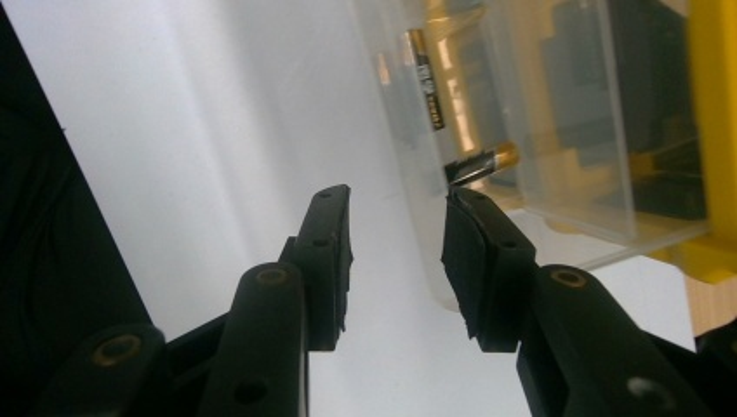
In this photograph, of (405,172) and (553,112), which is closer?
(553,112)

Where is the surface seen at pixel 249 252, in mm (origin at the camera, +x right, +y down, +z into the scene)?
(-98, 37, 312)

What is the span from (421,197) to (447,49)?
12.1cm

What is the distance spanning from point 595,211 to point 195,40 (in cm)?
28.8

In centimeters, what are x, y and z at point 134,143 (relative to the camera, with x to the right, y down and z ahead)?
(-17.5, -4.9, 28.2)

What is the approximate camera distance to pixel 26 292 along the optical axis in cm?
35.3

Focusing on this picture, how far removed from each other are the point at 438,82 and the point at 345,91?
76mm

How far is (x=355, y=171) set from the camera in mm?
317

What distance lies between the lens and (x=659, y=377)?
0.164 feet

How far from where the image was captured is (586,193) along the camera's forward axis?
0.717ft

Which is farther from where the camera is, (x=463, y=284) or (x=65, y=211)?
(x=65, y=211)

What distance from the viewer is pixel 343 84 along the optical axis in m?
0.303

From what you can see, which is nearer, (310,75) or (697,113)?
(697,113)

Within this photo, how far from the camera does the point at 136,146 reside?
28.3cm

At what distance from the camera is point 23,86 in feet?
1.134

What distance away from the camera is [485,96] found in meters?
0.268

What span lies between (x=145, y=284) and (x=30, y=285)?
0.149 meters
